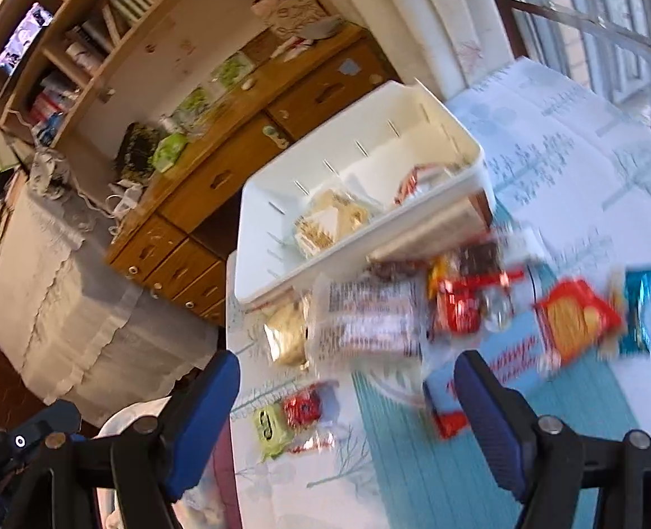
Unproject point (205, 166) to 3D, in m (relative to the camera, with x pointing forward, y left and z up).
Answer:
(0.957, 0.363, 0.292)

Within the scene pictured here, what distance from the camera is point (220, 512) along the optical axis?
509 mm

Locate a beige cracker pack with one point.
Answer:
(332, 218)

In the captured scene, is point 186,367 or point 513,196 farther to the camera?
point 186,367

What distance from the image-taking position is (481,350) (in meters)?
0.244

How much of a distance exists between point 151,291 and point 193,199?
51.8 cm

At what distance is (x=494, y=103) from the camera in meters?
0.418

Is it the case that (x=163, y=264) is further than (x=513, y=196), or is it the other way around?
(x=163, y=264)

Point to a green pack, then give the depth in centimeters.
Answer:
[270,429], 36.1 centimeters

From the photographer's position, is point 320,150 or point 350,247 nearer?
point 350,247

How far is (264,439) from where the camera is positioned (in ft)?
1.181

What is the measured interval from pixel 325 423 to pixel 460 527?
18.1 cm

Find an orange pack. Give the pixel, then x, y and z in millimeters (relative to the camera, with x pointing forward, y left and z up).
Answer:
(576, 319), at (204, -186, -42)

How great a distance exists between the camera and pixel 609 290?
224mm

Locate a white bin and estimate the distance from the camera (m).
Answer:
[256, 246], 0.480 m

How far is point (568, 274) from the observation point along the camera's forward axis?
25.8 centimetres

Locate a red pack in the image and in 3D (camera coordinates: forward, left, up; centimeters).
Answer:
(305, 406), at (33.5, 2.2, -14.8)

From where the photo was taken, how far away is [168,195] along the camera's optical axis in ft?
3.279

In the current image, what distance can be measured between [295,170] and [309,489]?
1.484ft

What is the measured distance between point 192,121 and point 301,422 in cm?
139.3

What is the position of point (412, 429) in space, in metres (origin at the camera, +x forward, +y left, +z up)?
(0.283, -0.078, -0.152)

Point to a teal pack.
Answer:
(638, 308)

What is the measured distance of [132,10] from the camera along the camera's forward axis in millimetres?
813
